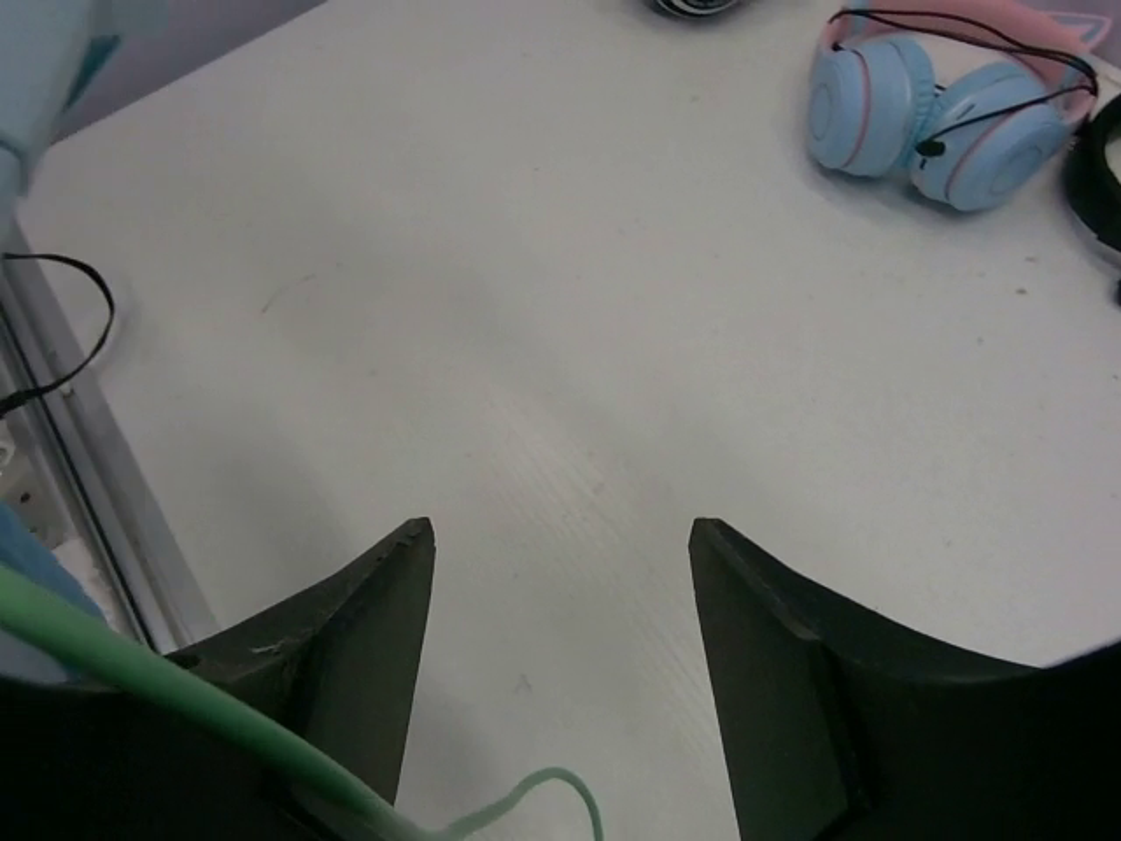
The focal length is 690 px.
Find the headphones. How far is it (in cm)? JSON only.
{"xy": [967, 141], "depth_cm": 38.6}
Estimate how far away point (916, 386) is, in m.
0.393
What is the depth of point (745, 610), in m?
0.105
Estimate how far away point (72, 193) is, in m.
0.515
